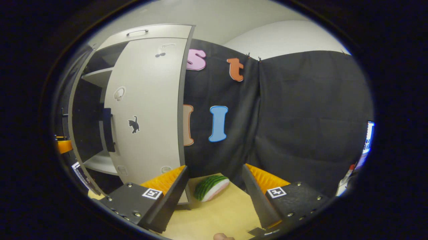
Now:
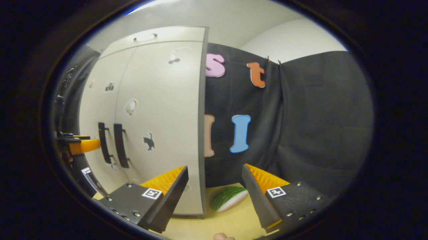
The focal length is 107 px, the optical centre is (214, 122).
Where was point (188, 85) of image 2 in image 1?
[171, 74]
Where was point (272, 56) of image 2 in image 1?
[253, 53]
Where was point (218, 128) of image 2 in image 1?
[196, 118]
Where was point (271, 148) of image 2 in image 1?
[249, 138]
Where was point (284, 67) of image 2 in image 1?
[263, 63]
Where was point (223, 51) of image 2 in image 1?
[206, 47]
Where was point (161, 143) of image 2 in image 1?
[144, 126]
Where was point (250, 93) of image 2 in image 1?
[228, 86]
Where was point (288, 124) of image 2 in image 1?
[264, 116]
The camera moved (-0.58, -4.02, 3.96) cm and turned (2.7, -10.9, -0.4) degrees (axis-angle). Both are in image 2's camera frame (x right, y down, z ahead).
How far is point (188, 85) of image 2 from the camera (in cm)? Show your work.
Same point in image 1: (171, 74)
Lens distortion: too large to triangulate
Depth by eye ≈ 27.7 cm
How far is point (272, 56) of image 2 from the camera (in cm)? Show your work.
Same point in image 1: (253, 53)
Lens distortion: too large to triangulate
Depth by eye ≈ 103.5 cm
